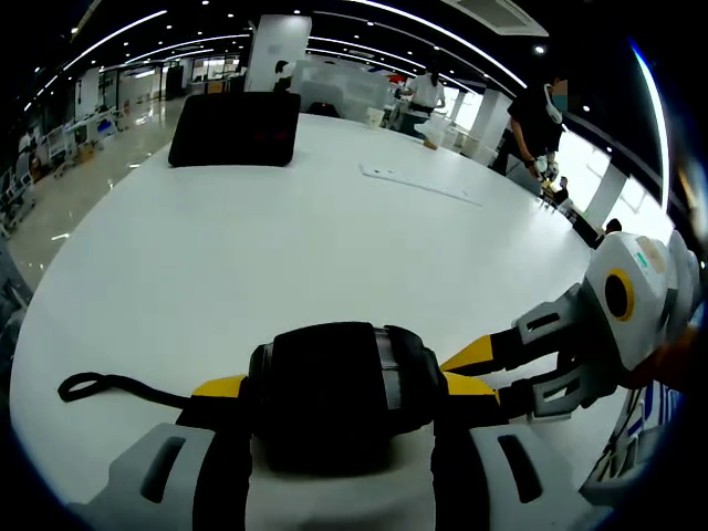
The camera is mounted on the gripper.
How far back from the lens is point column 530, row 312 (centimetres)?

12.8 cm.

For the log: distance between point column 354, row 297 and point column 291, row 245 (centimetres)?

8.7 cm.

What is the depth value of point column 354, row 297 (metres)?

0.210 m.

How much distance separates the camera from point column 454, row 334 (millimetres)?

203 mm.

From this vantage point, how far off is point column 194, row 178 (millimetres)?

301 mm.

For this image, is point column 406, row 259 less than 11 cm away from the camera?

No.

